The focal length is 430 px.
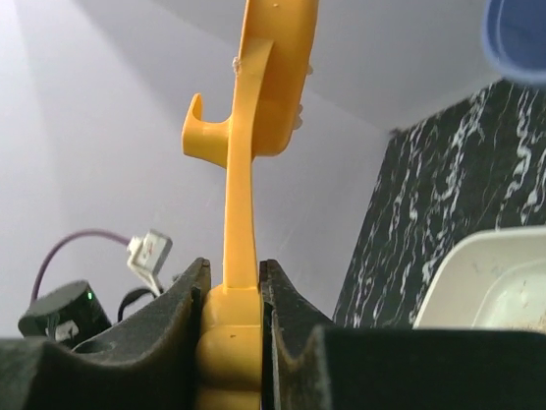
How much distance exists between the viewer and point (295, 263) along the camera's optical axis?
0.94 metres

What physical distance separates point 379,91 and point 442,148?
203mm

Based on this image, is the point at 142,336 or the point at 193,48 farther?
the point at 193,48

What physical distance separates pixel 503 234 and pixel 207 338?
44.4 cm

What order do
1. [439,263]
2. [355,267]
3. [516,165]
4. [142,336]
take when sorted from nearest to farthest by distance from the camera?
[142,336] < [516,165] < [439,263] < [355,267]

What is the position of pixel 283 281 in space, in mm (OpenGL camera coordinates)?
(3, -21, -118)

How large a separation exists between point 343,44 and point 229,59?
26.5cm

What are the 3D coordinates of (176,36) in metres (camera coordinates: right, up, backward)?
(-0.211, 0.365, -0.928)

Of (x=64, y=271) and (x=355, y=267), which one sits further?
(x=355, y=267)

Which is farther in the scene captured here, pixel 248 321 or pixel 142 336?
pixel 248 321

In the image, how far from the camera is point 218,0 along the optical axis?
0.84 metres

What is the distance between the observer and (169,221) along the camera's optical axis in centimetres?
85.8

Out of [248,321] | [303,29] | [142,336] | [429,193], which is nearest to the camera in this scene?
[142,336]

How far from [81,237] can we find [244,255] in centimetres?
76.3

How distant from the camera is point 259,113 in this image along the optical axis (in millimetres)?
179

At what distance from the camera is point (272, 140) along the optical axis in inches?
7.41

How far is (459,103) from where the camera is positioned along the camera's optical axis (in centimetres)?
81.6

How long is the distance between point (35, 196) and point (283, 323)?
32.66 inches

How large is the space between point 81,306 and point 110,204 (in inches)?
18.74

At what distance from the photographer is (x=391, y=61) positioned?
0.83 meters

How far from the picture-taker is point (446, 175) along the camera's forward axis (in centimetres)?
74.7

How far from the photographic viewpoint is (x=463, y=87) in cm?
80.4

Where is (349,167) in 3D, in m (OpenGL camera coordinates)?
(0.179, 0.088, -1.019)
